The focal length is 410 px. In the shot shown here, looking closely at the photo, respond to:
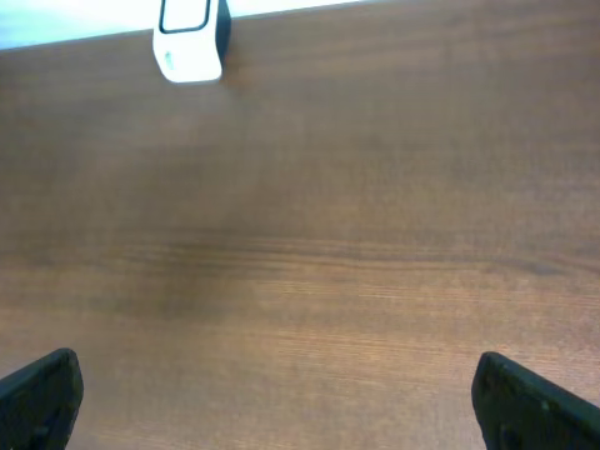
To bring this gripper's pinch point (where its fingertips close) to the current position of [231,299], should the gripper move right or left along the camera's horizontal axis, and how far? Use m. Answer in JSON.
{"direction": "left", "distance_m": 0.062}

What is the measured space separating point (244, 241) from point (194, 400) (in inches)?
6.36

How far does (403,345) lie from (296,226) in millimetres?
156

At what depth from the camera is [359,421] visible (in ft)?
1.09

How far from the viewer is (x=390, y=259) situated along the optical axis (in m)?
0.40

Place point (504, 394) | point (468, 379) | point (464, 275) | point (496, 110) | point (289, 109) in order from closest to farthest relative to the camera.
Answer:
1. point (504, 394)
2. point (468, 379)
3. point (464, 275)
4. point (496, 110)
5. point (289, 109)

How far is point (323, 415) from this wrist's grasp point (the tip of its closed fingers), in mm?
275

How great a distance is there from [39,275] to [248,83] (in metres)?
0.36

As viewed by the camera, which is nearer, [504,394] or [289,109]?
[504,394]

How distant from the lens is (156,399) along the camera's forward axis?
1.198 feet

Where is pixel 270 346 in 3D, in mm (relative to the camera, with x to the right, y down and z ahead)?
(-27, 112, 373)

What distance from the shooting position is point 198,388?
36.5 centimetres

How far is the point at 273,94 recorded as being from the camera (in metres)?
0.53

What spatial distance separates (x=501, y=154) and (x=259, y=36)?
37.8 cm

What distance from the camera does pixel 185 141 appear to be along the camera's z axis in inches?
20.39

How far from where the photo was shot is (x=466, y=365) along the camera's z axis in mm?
341

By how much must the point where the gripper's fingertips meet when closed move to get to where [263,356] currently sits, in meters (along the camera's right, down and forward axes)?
(-0.028, 0.086, 0.275)

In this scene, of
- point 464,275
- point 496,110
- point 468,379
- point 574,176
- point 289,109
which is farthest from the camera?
point 289,109

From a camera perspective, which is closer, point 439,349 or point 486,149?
point 439,349

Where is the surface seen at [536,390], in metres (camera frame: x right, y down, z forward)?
(0.043, 0.030, 0.076)

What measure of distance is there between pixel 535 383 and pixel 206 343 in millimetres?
344

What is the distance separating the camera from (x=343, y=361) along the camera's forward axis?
0.36m

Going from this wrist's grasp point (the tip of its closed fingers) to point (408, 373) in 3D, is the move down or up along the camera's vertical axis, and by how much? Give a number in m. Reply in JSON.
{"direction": "down", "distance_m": 0.089}

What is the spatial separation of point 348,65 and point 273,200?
22.3 centimetres

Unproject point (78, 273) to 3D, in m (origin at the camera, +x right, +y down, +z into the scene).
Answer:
(-0.253, 0.055, 0.446)

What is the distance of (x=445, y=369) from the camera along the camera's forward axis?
341 mm

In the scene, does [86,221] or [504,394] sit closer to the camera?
[504,394]
